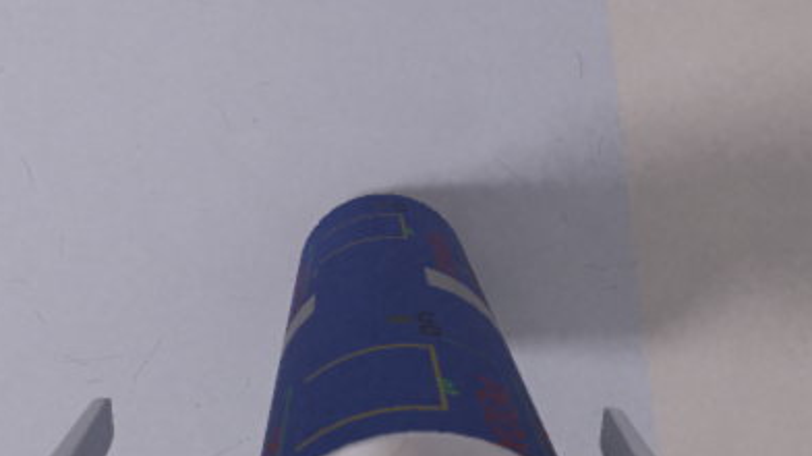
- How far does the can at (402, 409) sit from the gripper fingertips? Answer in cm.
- roughly 2.0 centimetres
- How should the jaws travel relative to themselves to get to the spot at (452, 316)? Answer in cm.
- right by 1.8 centimetres / up by 0.8 centimetres / forward by 2.1 centimetres
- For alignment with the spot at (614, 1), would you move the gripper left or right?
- right
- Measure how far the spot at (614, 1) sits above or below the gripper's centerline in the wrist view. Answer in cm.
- up by 6.3 centimetres
